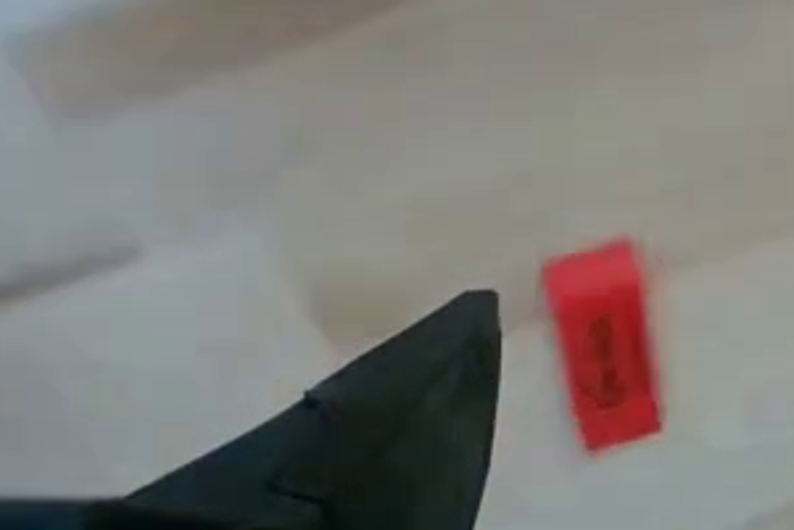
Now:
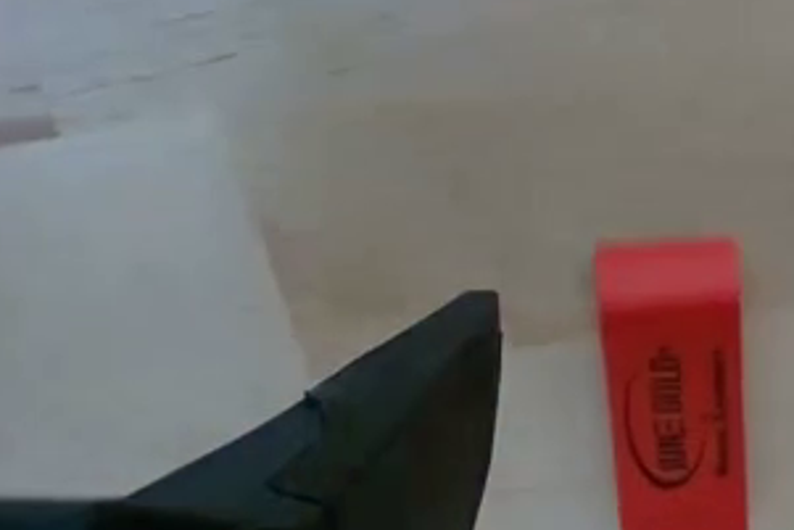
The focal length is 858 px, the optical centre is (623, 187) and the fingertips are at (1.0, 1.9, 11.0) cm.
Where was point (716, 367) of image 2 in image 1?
[633, 327]
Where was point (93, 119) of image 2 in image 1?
[163, 236]
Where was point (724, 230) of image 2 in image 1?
[623, 236]
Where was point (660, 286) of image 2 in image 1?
[591, 280]
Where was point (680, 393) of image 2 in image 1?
[612, 346]
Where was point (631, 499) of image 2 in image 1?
[583, 418]
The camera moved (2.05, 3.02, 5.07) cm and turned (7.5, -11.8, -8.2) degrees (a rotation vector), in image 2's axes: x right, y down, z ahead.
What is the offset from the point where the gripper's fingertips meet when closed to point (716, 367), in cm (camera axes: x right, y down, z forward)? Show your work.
Same point in image 1: (633, 327)
Lens distortion: small
Without the rotation = (633, 327) rotated by (-7.5, 11.8, 8.2) degrees = (786, 463)
Parallax in y = 463 - 367 = 96 px
Pixels from centre = 463 - 187 = 276 px
Depth = (focal length * move down - pixels from centre * move ahead) / parallax = (858 * 3.02 - 276 * 5.07) / 96 = (2591.16 - 1399.32) / 96 = 1191.84 / 96 = 12.4 cm
Right of the camera = (x - centre x) * depth / focal length = (716 - 623) * 12.4 / 858 = 1.3 cm
Down from the camera = (y - centre y) * depth / focal length = (367 - 187) * 12.4 / 858 = 2.6 cm
From the fingertips = (right, down, depth) - fingertips = (1.3, 2.6, 12.4) - (1.0, 1.9, 11.0) = (0.3, 0.7, 1.4) cm
Between the fingers? maybe
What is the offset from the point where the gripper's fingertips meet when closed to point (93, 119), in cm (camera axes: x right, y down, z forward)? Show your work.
Same point in image 1: (163, 236)
Lens distortion: small
Without the rotation = (163, 236) rotated by (-7.5, 11.8, 8.2) degrees = (357, 292)
Parallax in x = 357 - 93 = 264 px
Pixels from centre = 357 - 623 = -266 px
Depth = (focal length * move right - pixels from centre * move ahead) / parallax = (858 * 2.05 - (-266) * 5.07) / 264 = (1758.9 - (-1348.62)) / 264 = 3107.52 / 264 = 11.8 cm
Right of the camera = (x - centre x) * depth / focal length = (93 - 623) * 11.8 / 858 = -7.3 cm
Down from the camera = (y - centre y) * depth / focal length = (119 - 187) * 11.8 / 858 = -0.9 cm
From the fingertips = (right, down, depth) - fingertips = (-7.3, -0.9, 11.8) - (1.0, 1.9, 11.0) = (-8.3, -2.8, 0.8) cm
Between the fingers? no
